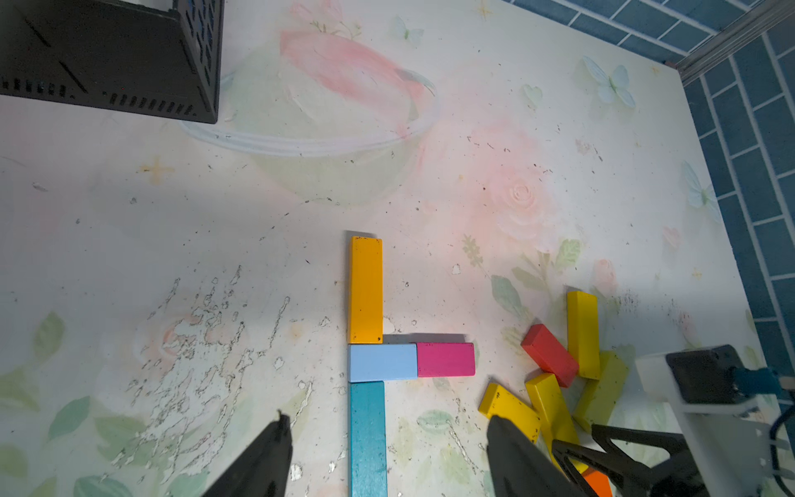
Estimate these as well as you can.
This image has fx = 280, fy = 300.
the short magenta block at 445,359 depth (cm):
25.5
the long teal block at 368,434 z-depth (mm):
224
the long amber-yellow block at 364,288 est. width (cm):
2.9
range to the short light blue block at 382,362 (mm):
237
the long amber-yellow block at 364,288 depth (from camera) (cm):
24.5
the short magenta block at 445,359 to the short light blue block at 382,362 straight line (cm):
6.0
